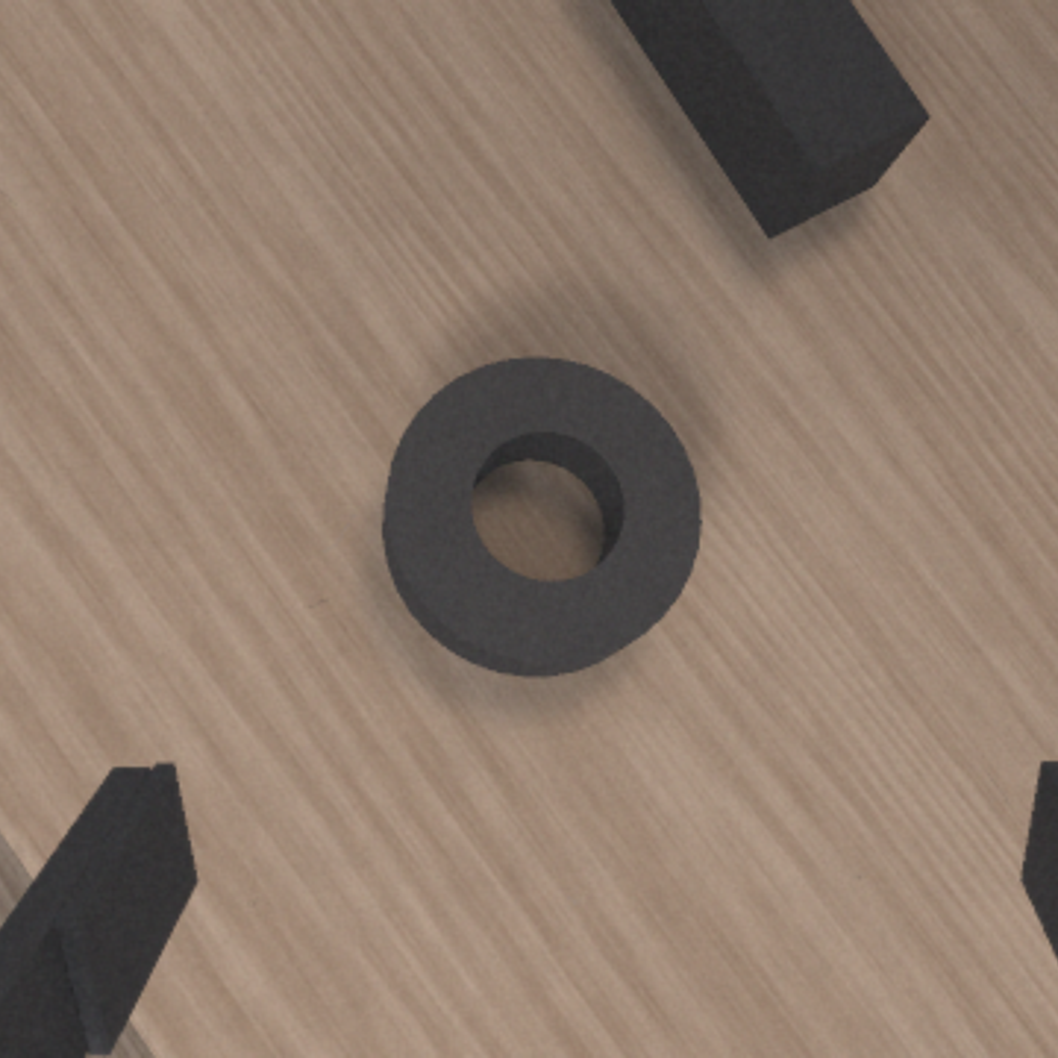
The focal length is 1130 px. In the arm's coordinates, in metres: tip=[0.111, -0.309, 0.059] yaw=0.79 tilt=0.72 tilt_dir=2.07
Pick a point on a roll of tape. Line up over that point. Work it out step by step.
Roll of tape: at (571, 439)
Going straight down, the gripper lands at: (503, 828)
Gap right in the image ≈ 0.009 m
Gap up in the image ≈ 0.079 m
Image right, in the arm's axes = (cos(yaw), sin(yaw)) = (cos(0.79), sin(0.79)) = (0.704, 0.710)
Image up, in the arm's axes = (-sin(yaw), cos(yaw)) = (-0.710, 0.704)
Move = gap right · image right + gap up · image up = 0.009 · (0.704, 0.710) + 0.079 · (-0.710, 0.704) = (-0.050, 0.062) m
New position = tip + move = (0.111, -0.309) + (-0.050, 0.062) = (0.061, -0.247) m
Distance to move = √((-0.050)² + 0.062²) = 0.080 m
Lined up to begin with (within 0.02 m)? 0.080 ≥ 0.02, so no
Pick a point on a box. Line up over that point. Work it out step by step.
Box: at (783, 98)
Going straight down, the gripper lands at: (503, 828)
Gap right in the image ≈ 0.054 m
Gap up in the image ≈ 0.161 m
Image right, in the arm's axes = (cos(yaw), sin(yaw)) = (cos(0.79), sin(0.79)) = (0.704, 0.710)
Image up, in the arm's axes = (-sin(yaw), cos(yaw)) = (-0.710, 0.704)
Move = gap right · image right + gap up · image up = 0.054 · (0.704, 0.710) + 0.161 · (-0.710, 0.704) = (-0.076, 0.152) m
New position = tip + move = (0.111, -0.309) + (-0.076, 0.152) = (0.035, -0.157) m
Distance to move = √((-0.076)² + 0.152²) = 0.170 m
Lined up to begin with (within 0.02 m)? 0.170 ≥ 0.02, so no
